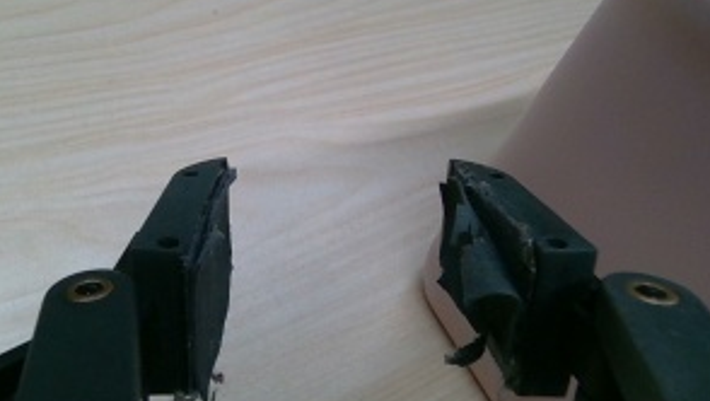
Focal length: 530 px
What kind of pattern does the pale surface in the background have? Wood grain
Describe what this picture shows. Two dark gripper fingers with worn, peeling inner pads are held open above a light wood-grain surface, with a smooth pinkish object on the right.
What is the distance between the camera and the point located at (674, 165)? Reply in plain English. The point located at (674, 165) has a depth from the camera of 0.105 m.
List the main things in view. Two dark gripper fingers, a pinkish object, a pale surface
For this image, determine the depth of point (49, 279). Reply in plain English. The distance from the camera to point (49, 279) is 0.155 m.
